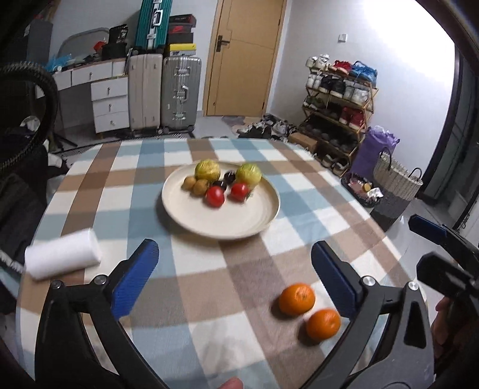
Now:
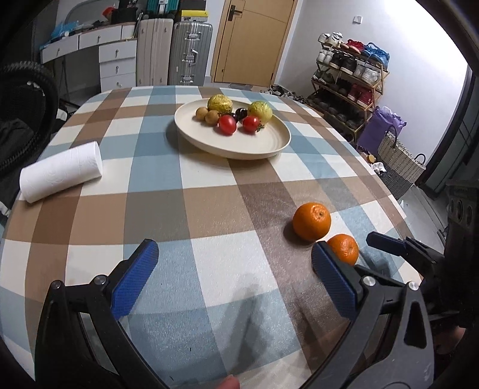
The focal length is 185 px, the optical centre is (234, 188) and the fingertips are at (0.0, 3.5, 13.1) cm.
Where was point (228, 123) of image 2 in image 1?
[216, 196]
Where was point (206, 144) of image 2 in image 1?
[195, 228]
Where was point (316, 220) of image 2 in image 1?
[300, 303]
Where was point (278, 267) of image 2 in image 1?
[266, 342]
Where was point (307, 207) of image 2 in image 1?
[292, 291]
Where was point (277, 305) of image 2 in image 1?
[265, 371]
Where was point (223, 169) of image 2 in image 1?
[213, 251]
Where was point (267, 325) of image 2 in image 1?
[256, 384]
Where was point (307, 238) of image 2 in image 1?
[293, 315]
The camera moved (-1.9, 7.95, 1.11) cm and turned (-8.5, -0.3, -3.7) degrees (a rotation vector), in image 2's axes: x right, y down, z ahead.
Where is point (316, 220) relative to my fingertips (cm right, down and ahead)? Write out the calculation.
Match in image 1: (300, 303)
Lens distortion: too large to triangulate
Estimated depth ≈ 19.0 cm
Right of the camera ≈ 9.1 cm
Down from the camera ≈ 3.6 cm
Offset = (right, down, depth) − fingertips = (9.1, 3.6, 19.0) − (0.0, 3.5, 13.1) = (9.1, 0.1, 5.9) cm
Is that point where the fingertips would close? no
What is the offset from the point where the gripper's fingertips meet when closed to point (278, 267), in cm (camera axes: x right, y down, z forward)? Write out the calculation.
Match in image 1: (266, 342)
Lens distortion: too large to triangulate
Estimated depth ≈ 18.1 cm
Right of the camera ≈ 4.7 cm
Down from the camera ≈ 8.4 cm
Offset = (right, down, depth) − fingertips = (4.7, 8.4, 18.1) − (0.0, 3.5, 13.1) = (4.7, 4.9, 5.0) cm
Is that point where the fingertips would close? no
